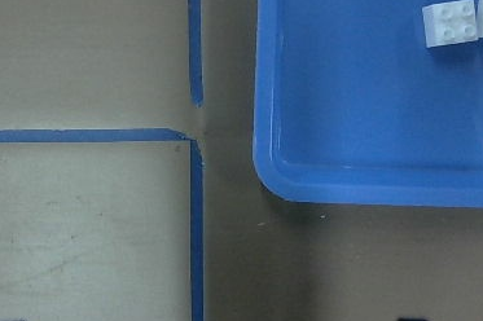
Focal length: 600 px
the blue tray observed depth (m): 0.485
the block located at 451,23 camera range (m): 0.459
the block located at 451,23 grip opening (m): 0.038
